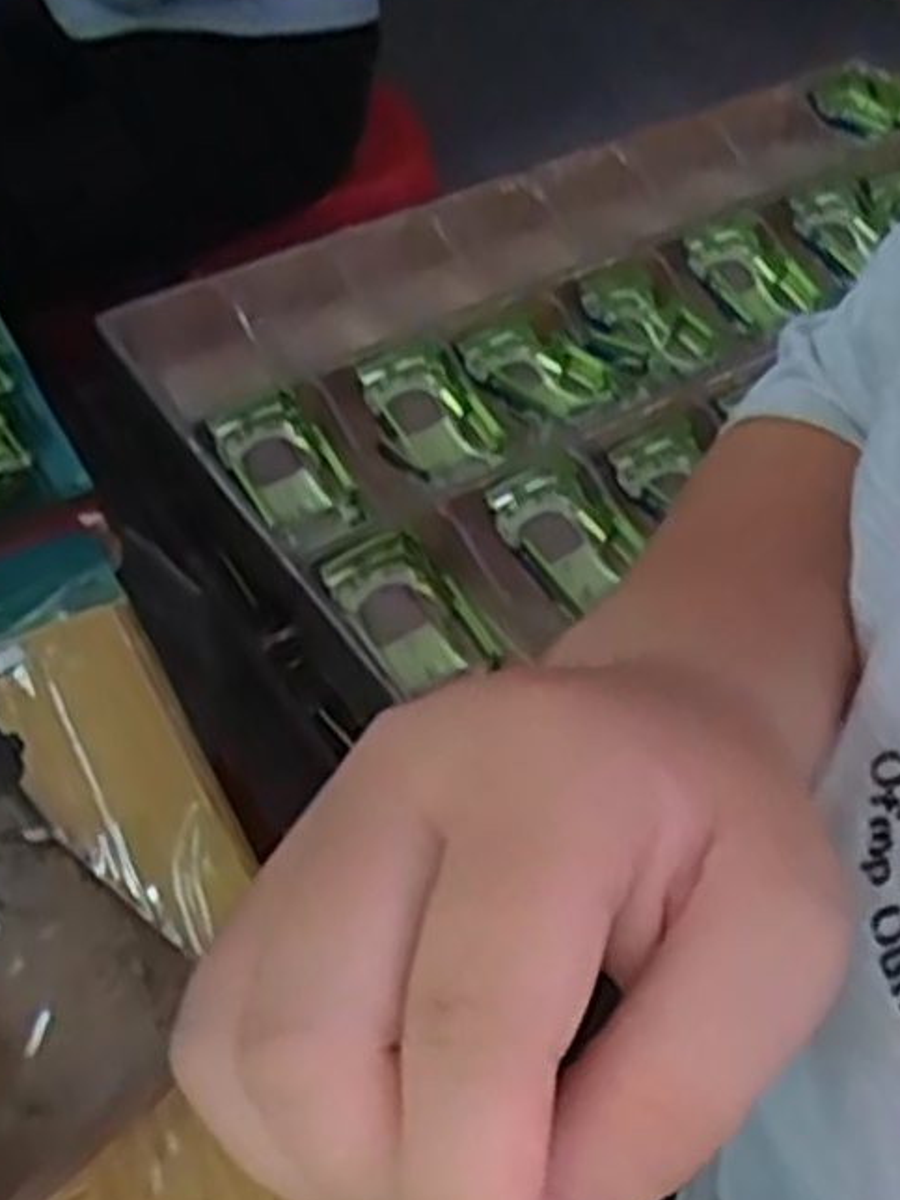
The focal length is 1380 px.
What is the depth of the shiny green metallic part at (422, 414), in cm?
82.3
